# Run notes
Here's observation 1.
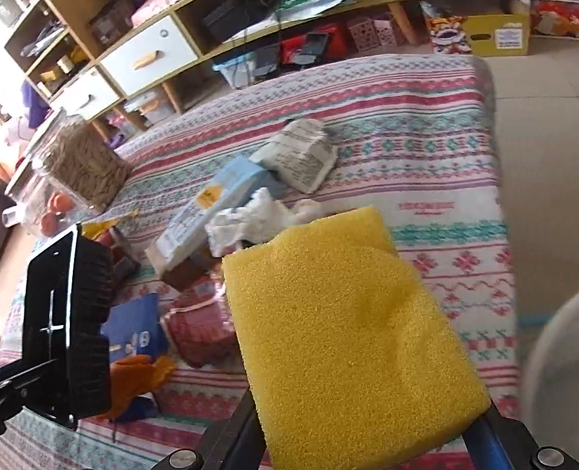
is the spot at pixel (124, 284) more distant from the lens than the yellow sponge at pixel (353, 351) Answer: yes
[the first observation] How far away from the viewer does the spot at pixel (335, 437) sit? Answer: 3.1 in
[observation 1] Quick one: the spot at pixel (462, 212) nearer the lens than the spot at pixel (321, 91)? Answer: yes
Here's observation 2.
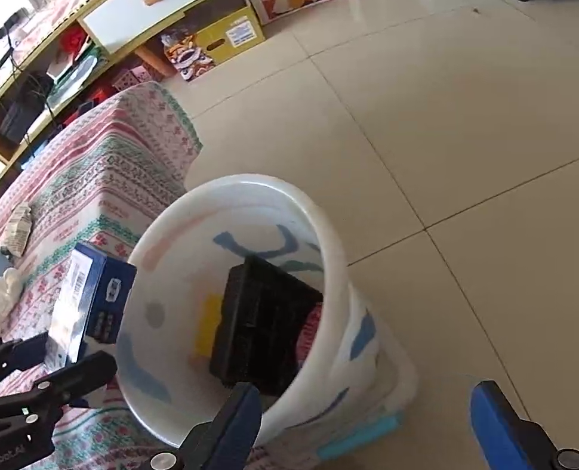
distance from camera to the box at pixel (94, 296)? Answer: 7.3 in
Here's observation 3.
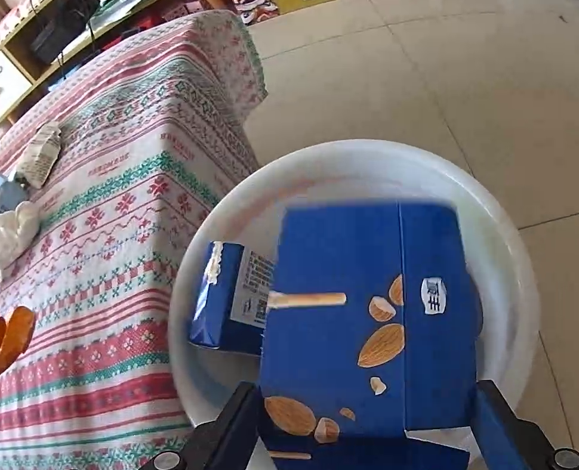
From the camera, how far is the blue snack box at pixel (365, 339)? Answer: 4.1 in
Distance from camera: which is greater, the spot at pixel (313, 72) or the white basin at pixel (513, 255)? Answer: the spot at pixel (313, 72)
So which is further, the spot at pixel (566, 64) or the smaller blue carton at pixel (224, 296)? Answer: the spot at pixel (566, 64)
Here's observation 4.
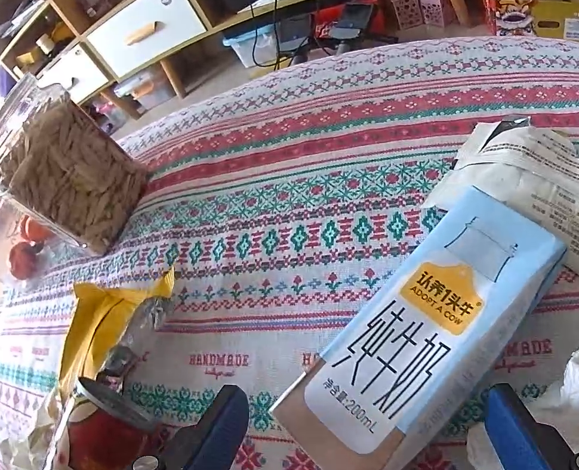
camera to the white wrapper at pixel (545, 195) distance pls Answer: 5.2 in
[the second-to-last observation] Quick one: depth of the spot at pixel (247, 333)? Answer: 7.7 in
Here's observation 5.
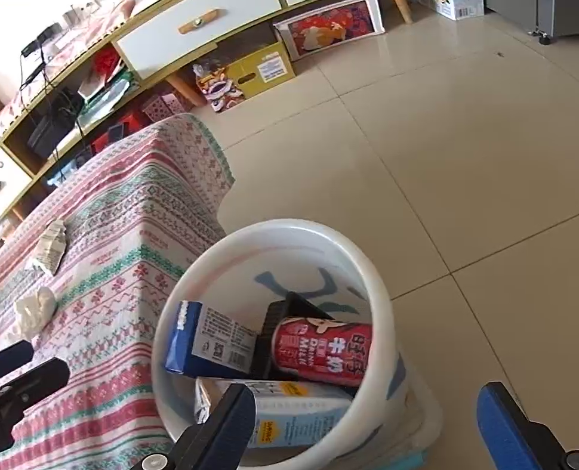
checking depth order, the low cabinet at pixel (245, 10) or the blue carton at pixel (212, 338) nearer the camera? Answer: the blue carton
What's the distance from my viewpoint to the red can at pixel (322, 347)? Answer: 10.5 in
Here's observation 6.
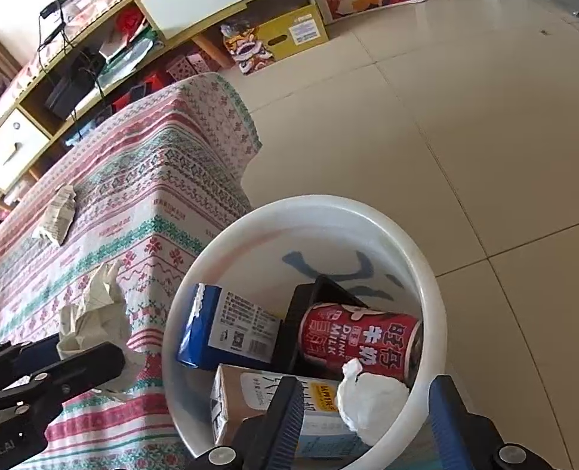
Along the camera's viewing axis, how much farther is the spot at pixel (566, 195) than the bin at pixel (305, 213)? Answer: 8.5 in
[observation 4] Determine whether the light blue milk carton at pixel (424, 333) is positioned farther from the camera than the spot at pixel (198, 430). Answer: yes
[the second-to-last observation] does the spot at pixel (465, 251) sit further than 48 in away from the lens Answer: no
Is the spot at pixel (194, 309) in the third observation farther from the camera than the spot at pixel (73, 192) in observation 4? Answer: no
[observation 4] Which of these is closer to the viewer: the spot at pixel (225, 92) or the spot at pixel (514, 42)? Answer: the spot at pixel (514, 42)
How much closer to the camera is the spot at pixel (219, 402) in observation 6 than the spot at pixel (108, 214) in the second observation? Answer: 4.8 in
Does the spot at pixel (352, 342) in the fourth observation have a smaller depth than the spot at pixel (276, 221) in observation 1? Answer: yes
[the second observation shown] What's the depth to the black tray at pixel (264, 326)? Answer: 12.3 in
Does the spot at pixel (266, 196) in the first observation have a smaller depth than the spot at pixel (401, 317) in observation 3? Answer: no
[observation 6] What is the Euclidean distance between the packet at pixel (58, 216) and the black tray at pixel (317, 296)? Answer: 12.4 in
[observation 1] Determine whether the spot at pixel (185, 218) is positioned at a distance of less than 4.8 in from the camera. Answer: no
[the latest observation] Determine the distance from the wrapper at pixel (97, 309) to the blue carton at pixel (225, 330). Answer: 3.7 in
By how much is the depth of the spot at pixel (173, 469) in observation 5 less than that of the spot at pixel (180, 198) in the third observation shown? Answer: 6.9 in
